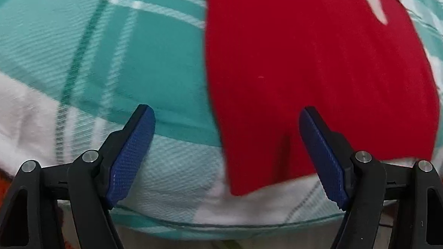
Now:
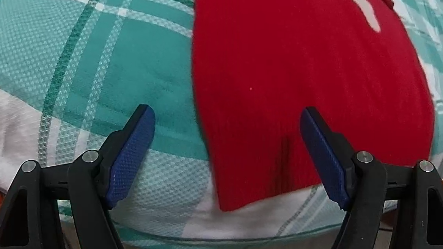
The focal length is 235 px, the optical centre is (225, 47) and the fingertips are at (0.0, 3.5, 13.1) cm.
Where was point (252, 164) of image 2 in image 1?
[262, 150]
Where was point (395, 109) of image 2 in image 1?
[401, 101]
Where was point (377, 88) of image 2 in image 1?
[383, 79]
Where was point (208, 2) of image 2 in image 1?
out of view
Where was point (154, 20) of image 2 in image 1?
[168, 12]
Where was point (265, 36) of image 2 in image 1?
[275, 28]
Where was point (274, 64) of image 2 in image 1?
[284, 55]
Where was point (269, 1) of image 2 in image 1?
out of view
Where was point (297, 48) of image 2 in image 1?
[306, 39]
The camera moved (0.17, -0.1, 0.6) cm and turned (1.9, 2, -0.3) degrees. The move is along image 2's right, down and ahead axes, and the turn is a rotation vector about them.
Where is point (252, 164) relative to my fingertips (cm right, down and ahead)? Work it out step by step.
Same point in image 1: (262, 150)
Lens distortion: too large to triangulate
Depth ≈ 11.9 cm
Right of the camera ≈ 1.5 cm
Down from the camera ≈ 6.5 cm
From the fingertips = (right, down, depth) - fingertips = (1.5, 6.5, 11.9) - (0.0, 3.5, 13.1) = (1.5, 3.0, -1.2) cm
Would the fingertips close on that exact spot? no
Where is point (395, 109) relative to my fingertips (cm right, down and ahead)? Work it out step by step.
Same point in image 1: (401, 101)
Lens distortion: too large to triangulate
Depth ≈ 18.7 cm
Right of the camera ≈ 17.3 cm
Down from the camera ≈ 6.3 cm
From the fingertips = (right, down, depth) - fingertips = (17.3, 6.3, 18.7) - (0.0, 3.5, 13.1) = (17.3, 2.8, 5.6) cm
Would the fingertips close on that exact spot? no
